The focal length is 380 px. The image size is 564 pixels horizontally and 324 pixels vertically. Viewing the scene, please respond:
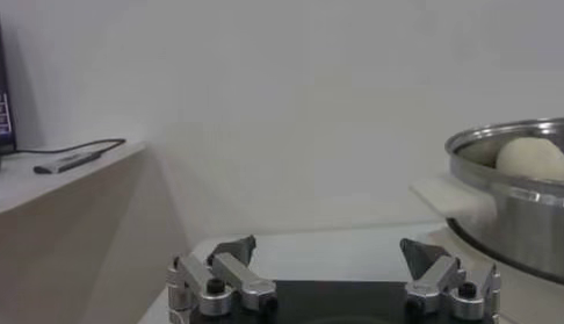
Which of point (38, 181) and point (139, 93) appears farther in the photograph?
point (139, 93)

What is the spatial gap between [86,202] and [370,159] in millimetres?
561

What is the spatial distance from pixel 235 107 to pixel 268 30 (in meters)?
0.15

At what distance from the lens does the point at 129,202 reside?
0.78m

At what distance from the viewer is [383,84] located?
654 mm

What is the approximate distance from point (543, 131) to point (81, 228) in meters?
0.82

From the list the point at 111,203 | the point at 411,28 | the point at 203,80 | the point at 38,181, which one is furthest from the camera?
the point at 111,203

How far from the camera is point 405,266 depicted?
56.9 centimetres

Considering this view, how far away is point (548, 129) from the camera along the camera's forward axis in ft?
1.40

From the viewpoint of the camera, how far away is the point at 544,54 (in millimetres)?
602

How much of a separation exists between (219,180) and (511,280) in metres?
0.55

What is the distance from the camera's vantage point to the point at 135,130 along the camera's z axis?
738 mm

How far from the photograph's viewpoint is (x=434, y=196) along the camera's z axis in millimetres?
305

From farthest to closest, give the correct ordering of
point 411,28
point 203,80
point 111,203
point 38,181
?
point 111,203 → point 203,80 → point 411,28 → point 38,181

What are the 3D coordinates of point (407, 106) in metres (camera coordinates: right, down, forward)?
(0.224, -0.099, 0.657)

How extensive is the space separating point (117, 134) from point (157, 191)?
0.423 feet

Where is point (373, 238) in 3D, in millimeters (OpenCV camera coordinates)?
(162, 135, 665)

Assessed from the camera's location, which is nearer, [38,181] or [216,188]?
[38,181]

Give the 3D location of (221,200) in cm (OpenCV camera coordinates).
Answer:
(-11.5, 7.3, 74.9)

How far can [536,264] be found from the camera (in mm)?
247

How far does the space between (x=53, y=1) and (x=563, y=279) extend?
2.725 ft

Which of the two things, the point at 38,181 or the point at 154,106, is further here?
the point at 154,106

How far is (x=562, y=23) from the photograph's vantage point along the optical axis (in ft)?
1.93
